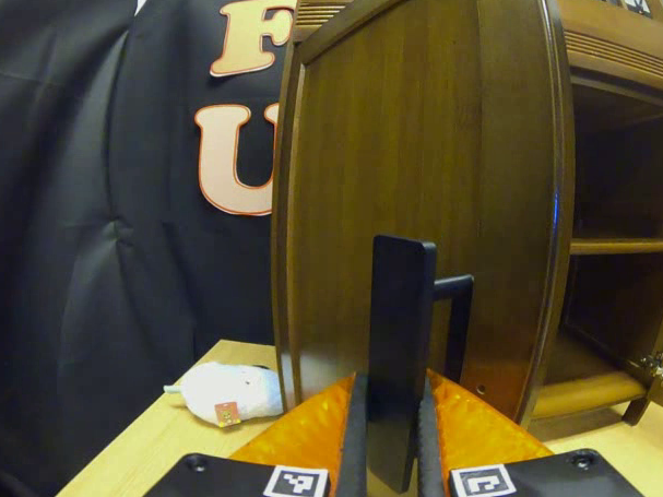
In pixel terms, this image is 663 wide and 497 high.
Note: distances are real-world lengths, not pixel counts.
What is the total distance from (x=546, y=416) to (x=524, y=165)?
1.553 feet

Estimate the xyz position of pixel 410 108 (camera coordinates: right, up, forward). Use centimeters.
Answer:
(4.6, 9.7, 19.4)

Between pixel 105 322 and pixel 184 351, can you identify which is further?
pixel 184 351

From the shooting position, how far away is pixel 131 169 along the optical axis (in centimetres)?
86.4

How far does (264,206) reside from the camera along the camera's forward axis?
0.919 m

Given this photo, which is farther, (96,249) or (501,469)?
(96,249)

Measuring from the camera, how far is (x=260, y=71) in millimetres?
792

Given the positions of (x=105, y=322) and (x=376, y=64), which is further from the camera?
(x=105, y=322)

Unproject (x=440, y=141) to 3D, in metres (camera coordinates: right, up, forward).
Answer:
(0.059, 0.066, 0.175)

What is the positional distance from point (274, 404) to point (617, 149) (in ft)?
2.548

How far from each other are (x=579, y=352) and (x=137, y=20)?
4.970 feet

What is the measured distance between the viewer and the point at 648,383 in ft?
1.121

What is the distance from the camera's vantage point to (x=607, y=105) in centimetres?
33.9

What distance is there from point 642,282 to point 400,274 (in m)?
0.540

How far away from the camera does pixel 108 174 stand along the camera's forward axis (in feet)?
2.731

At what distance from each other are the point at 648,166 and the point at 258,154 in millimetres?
863

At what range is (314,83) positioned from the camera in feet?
1.039

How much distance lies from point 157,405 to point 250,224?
58.5 centimetres

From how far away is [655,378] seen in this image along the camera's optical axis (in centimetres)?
32.4

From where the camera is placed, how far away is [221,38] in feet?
2.529

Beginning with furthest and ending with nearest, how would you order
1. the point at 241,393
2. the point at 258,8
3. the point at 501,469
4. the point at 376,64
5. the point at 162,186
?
the point at 162,186, the point at 258,8, the point at 241,393, the point at 376,64, the point at 501,469

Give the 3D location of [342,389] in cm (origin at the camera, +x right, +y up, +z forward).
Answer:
(0.2, -6.5, 13.2)

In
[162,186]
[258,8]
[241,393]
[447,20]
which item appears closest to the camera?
[447,20]
